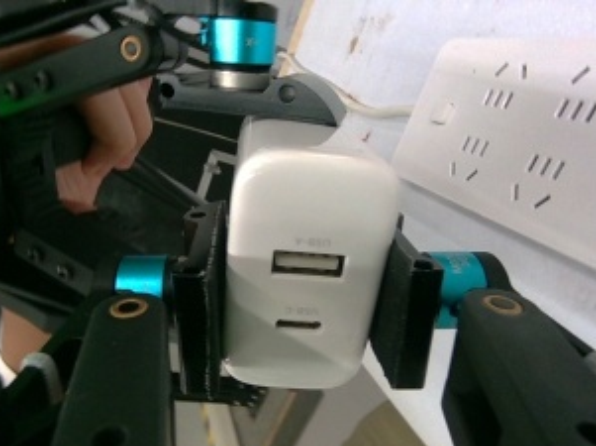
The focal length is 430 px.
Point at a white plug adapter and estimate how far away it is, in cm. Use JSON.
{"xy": [315, 189], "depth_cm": 8.2}
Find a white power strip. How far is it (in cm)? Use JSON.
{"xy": [535, 139], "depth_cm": 19.4}
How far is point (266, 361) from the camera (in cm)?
9.6
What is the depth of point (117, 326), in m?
0.07
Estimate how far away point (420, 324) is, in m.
0.08
